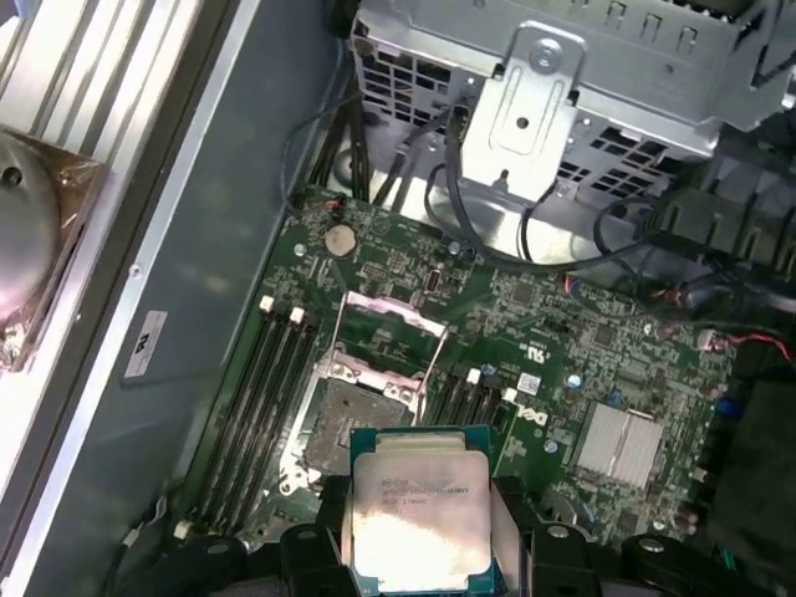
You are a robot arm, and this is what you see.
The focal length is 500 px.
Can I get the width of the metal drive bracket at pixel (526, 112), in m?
0.047

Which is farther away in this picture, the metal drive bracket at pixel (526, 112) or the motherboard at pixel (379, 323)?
motherboard

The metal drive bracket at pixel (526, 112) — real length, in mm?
86

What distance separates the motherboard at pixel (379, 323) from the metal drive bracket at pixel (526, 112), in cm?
15.2

